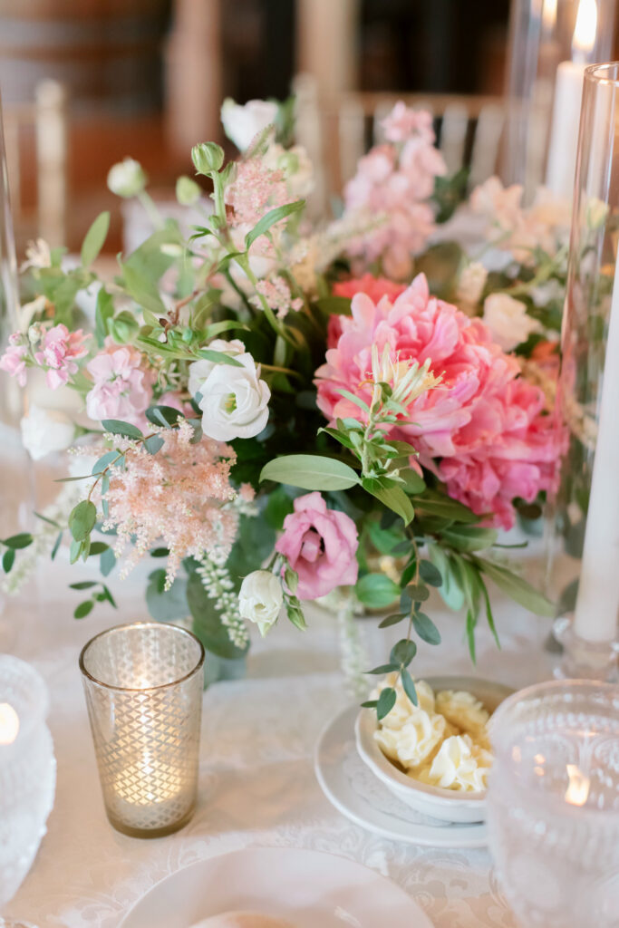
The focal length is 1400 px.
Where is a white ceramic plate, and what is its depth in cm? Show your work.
Location: (377, 797)
Edges: (315, 748), (482, 846)
Span in pixels = sqrt((482 - 315)^2 + (846 - 748)^2) = 194 px
Real span ≈ 11.0 cm
Distance from the camera = focal length * real span / span in pixels = 1400 * 11.0 / 194 = 79.4 cm
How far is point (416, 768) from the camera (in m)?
0.788
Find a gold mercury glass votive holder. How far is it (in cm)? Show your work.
Location: (145, 724)
Edges: (140, 622), (152, 837)
Span in pixels = sqrt((152 - 140)^2 + (837 - 622)^2) = 215 px
Real span ≈ 12.0 cm
Distance from the camera = focal length * real span / span in pixels = 1400 * 12.0 / 215 = 78.1 cm
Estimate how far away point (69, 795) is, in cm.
81.2
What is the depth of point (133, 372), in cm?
76.7
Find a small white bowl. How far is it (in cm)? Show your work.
Location: (412, 786)
Edges: (407, 805), (468, 677)
Span in pixels = sqrt((468 - 407)^2 + (805 - 677)^2) = 142 px
Real span ≈ 7.8 cm
Distance from the camera = focal length * real span / span in pixels = 1400 * 7.8 / 142 = 76.9 cm
